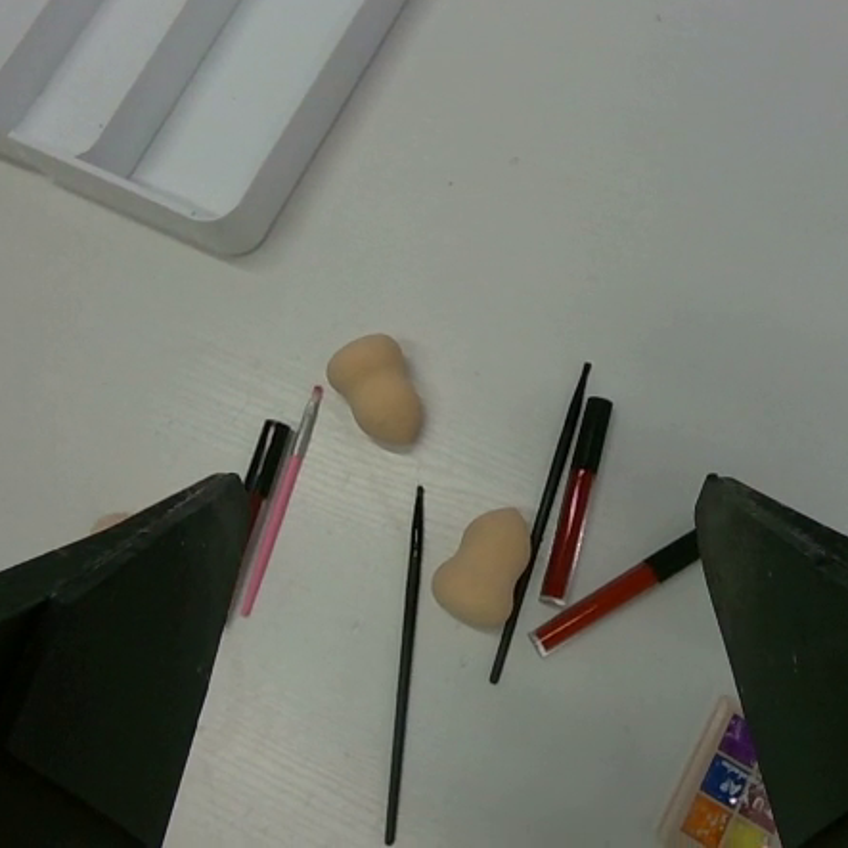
Q1. If y counts upward from the bottom of the image, does max(y of the multicoloured palette, y of the black cap near x=598, y=408) equal the y of the multicoloured palette?
A1. no

Q2. With y growing downward, would a filter keeping objects whose y is greater than the y of the black cap near x=598, y=408 keep the multicoloured palette?
A2. yes

Q3. To push the multicoloured palette off the farther of the photo's left and right edges, which side of it do I poke, left or right?
A3. right

Q4. Which direction, left or right, do you sweep the multicoloured palette to get it farther from the gripper, as the camera sees it?
A4. right

